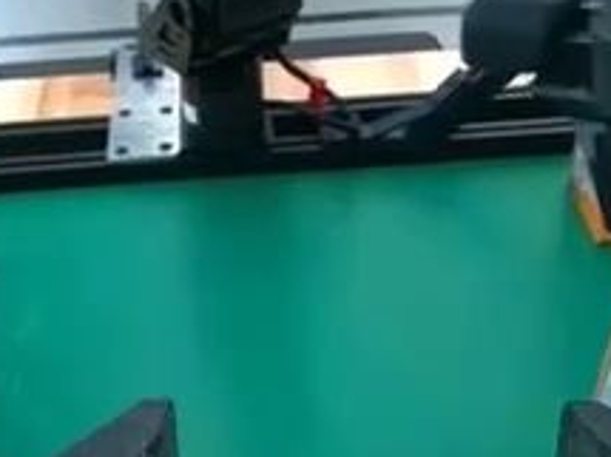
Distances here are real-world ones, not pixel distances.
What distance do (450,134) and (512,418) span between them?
0.815 feet

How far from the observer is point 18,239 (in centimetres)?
58.8

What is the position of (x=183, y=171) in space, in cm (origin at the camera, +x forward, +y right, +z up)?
(64.2, -8.5, 3.9)

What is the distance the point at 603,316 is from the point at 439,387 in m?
0.115

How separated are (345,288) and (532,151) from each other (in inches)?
7.99

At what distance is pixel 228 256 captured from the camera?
573mm

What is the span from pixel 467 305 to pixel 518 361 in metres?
0.051

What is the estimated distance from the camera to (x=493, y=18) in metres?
0.364

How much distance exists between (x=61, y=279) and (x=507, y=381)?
10.60 inches

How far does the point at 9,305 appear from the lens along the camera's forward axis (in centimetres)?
53.6

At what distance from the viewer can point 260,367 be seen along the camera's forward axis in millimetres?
493

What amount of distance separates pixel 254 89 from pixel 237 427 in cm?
26.0

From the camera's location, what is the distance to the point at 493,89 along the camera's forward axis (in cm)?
62.6

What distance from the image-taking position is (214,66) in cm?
61.1

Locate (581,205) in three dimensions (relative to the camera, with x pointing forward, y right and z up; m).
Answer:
(0.603, 0.179, 0.014)

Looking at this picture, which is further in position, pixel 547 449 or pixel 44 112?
pixel 44 112

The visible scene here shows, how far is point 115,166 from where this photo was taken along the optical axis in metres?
0.634

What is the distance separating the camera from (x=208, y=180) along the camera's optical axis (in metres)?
0.642

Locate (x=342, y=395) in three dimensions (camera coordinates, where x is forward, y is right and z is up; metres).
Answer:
(0.477, 0.019, -0.088)
